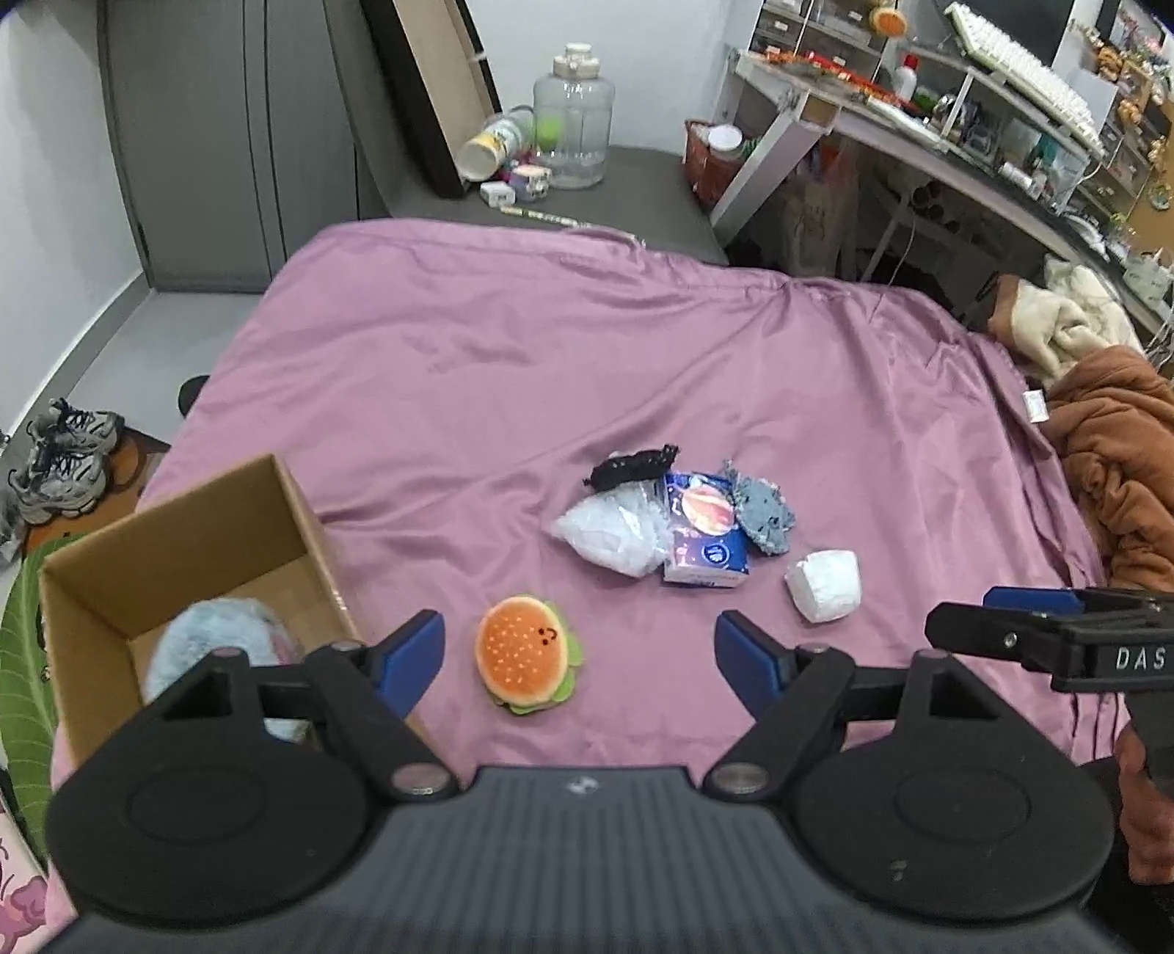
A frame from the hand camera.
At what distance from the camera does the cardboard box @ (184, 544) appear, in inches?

Looks like 9 in.

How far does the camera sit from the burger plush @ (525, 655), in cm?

27 cm from the camera.

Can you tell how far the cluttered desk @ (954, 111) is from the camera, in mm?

543 mm or so.

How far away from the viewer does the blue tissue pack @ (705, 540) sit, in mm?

Somewhere near 330 mm.

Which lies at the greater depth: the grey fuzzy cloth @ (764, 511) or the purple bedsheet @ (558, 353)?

The purple bedsheet, I'd say.

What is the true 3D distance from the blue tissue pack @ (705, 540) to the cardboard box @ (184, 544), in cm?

approx 30 cm

